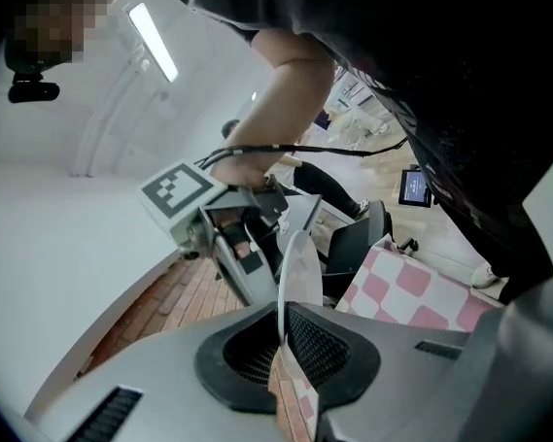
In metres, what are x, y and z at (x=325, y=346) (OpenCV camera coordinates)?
(0.026, 0.067, 0.061)

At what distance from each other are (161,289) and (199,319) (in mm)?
237

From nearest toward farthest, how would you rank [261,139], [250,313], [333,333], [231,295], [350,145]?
[333,333], [250,313], [261,139], [231,295], [350,145]

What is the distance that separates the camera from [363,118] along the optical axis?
1757mm

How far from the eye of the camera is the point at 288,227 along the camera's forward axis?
1279 mm

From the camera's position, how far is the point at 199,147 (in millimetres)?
2452

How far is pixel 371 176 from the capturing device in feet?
5.243

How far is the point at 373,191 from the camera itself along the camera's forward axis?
147.4 centimetres

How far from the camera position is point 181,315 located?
19.64 inches

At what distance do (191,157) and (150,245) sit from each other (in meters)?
2.430

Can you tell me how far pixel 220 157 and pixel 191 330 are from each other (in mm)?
177

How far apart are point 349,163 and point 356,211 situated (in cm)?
106.7

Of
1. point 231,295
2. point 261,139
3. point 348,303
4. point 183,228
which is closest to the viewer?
point 183,228

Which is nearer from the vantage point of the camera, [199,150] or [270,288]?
[270,288]

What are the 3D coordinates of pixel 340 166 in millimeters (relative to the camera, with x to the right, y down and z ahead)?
(1064, -923, 2273)

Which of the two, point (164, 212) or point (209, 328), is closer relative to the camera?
point (209, 328)

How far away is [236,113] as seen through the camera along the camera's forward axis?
253.2 cm

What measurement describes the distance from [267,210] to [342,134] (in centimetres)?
271.3

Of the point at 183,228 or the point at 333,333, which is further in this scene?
the point at 183,228

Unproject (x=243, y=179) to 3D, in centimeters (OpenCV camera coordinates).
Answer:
(-4.1, -5.2, 17.9)

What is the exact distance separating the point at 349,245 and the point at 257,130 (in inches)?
36.55

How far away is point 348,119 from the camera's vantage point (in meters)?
1.864

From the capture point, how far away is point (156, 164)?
7.434ft
